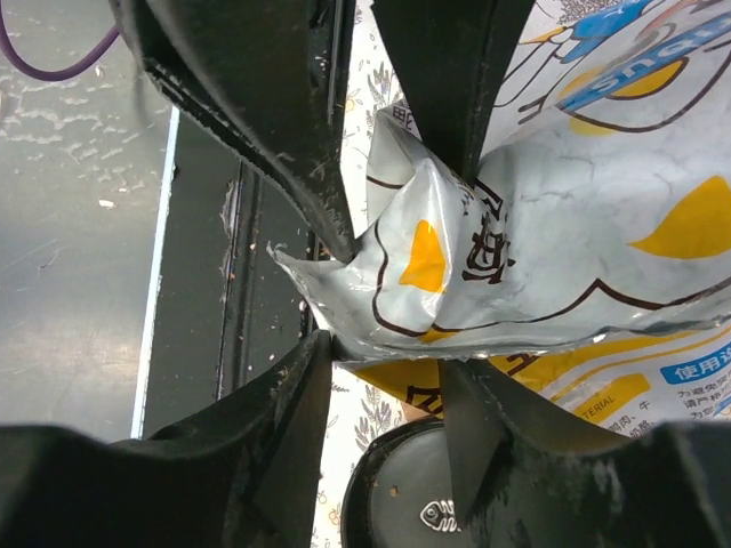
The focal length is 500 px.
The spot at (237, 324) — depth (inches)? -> 14.6 in, roughly.
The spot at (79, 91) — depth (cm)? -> 43.5 cm or so.
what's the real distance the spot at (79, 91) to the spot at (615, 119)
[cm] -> 45.3 cm
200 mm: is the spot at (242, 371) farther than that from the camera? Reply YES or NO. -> YES.
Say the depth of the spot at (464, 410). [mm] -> I'd say 102 mm.
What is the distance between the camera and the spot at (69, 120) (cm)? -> Its depth is about 43.3 cm.
